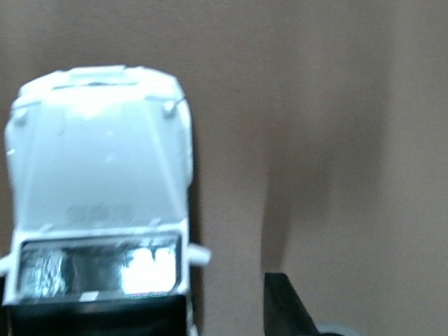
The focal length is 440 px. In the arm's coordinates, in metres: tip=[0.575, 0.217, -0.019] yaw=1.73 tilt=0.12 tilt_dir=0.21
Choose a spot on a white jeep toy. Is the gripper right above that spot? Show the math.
White jeep toy: pixel (100, 183)
Spot straight below the gripper: (138, 285)
Offset right in the image ≈ -0.008 m
Offset up in the image ≈ 0.050 m
Image right, in the arm's axes = (cos(yaw), sin(yaw)) = (cos(1.73), sin(1.73)) = (-0.159, 0.987)
Image up, in the arm's axes = (-sin(yaw), cos(yaw)) = (-0.987, -0.159)
Move = offset right × image right + offset up × image up = -0.008 × (-0.159, 0.987) + 0.050 × (-0.987, -0.159) = (-0.048, -0.016) m
Target = tip + move = (0.575, 0.217) + (-0.048, -0.016) = (0.527, 0.201) m
Distance to move = √((-0.048)² + (-0.016)²) = 0.051 m
Lined up (within 0.02 m)? 0.051 ≥ 0.02, so no
